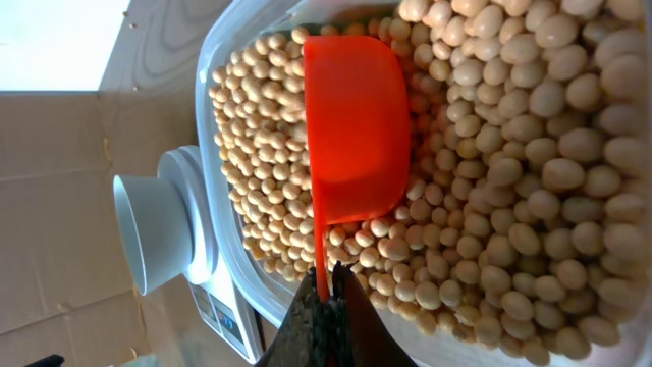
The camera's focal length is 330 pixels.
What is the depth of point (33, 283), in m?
0.859
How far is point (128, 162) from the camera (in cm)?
74.3
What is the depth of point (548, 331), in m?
0.070
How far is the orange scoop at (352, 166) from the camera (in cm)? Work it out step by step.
True size ≈ 2.8 cm
Opposite edges: (311, 169), (409, 162)
Size in the image = √((409 − 311)² + (169 − 162)²) = 98 px
Distance from the camera = focal length × true size / size in the image = 330 × 2.8 / 98 = 9.4 cm
